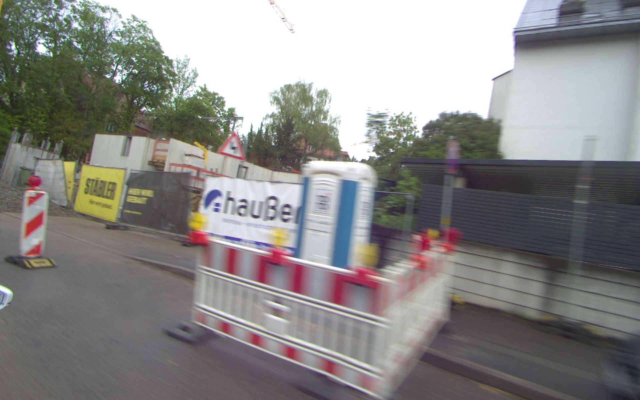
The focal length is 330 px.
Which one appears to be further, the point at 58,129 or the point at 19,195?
the point at 58,129

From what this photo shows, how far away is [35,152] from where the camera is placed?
60.2ft

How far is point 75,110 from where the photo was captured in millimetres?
29030

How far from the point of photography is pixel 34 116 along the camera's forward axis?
84.9 ft

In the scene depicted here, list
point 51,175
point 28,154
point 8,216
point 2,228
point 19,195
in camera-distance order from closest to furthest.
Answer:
point 2,228
point 8,216
point 19,195
point 51,175
point 28,154

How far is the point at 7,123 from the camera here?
2412 centimetres

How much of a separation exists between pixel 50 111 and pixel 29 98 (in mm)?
2539

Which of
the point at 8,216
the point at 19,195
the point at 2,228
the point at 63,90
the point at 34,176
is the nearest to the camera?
the point at 2,228

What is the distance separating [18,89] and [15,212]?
19.2 m

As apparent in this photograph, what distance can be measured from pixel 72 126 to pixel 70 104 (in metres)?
6.59

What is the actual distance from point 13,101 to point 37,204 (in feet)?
105

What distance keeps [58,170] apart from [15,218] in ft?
11.0

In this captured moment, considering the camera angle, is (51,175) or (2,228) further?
(51,175)

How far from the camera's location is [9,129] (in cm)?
2290

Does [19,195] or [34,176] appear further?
[34,176]

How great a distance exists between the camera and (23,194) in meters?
11.8

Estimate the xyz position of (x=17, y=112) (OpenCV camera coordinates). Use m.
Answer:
(-25.50, -7.79, 27.61)

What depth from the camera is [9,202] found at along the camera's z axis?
11196 millimetres

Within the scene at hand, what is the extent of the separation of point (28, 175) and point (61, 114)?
13.4 m

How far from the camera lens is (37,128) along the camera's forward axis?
85.9ft

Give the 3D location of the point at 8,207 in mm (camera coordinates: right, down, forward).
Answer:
(-10459, -33, 10998)

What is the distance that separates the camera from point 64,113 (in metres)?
26.9

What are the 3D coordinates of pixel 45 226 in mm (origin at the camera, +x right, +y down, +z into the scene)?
(-7850, 465, 9342)
